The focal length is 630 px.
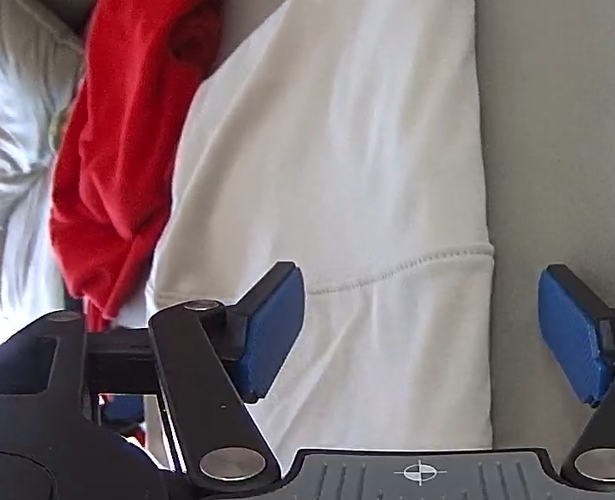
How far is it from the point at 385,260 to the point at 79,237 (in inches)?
13.72

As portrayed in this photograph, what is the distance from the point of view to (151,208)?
0.40 meters

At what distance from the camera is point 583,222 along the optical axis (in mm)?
148

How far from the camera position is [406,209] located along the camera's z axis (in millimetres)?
191

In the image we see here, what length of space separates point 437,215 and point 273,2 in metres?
0.20

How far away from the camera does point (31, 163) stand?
3.644 feet

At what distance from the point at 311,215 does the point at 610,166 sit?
0.378ft

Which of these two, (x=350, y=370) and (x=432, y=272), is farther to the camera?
(x=350, y=370)

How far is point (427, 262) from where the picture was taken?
184 mm

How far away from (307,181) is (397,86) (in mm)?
54

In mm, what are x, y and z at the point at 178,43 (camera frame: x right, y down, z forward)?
(-87, -130, 393)

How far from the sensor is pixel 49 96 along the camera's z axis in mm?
877

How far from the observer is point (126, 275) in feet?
1.40

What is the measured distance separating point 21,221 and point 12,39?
55.3 cm

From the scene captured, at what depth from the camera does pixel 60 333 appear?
0.297 ft

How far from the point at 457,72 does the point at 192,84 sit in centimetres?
24.2

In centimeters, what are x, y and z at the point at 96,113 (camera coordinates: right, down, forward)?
(-15.4, -9.1, 43.4)

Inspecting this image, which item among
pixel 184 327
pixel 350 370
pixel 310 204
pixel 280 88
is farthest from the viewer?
pixel 280 88

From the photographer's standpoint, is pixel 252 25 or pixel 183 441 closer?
pixel 183 441

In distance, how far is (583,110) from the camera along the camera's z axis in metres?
0.15

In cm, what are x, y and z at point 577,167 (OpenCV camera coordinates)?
(6.9, -2.0, 15.2)

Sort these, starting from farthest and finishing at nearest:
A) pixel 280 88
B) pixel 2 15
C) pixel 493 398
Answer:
1. pixel 2 15
2. pixel 280 88
3. pixel 493 398

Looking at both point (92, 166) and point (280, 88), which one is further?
point (92, 166)
